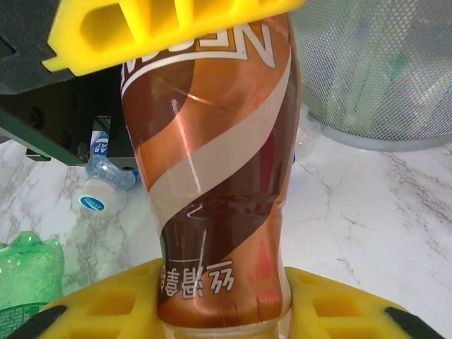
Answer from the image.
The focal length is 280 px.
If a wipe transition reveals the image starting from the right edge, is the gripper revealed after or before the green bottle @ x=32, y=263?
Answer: before
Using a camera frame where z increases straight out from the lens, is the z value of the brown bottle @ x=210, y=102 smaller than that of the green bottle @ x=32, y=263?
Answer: yes
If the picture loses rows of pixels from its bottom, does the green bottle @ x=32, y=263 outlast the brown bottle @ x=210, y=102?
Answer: no
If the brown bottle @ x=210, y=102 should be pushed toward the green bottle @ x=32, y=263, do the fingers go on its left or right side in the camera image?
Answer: right
